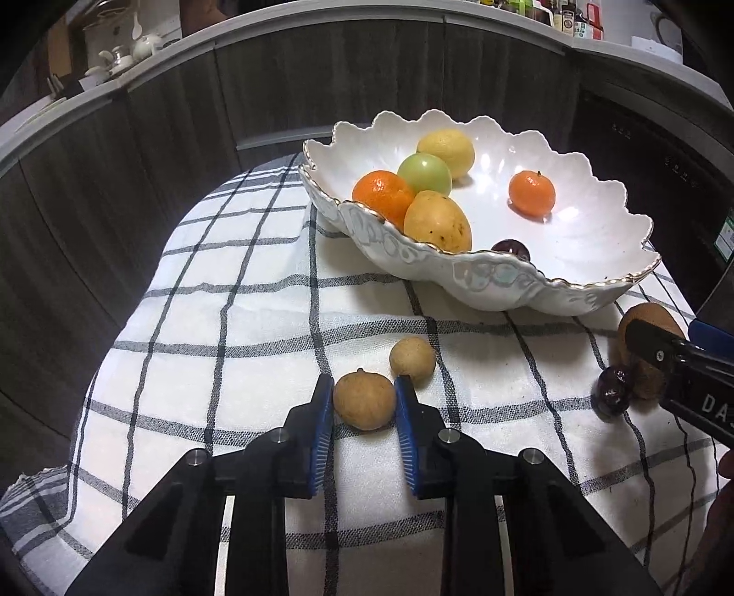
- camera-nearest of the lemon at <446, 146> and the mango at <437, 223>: the mango
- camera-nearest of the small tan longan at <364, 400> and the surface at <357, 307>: the small tan longan at <364, 400>
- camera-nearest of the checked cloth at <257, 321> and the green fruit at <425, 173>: the checked cloth
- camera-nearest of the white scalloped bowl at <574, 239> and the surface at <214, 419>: the surface at <214, 419>
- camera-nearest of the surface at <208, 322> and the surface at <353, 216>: the surface at <353, 216>
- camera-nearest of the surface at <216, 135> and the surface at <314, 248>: the surface at <314, 248>
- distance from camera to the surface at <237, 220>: 0.246 metres
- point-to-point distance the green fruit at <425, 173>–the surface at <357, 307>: 0.122 metres
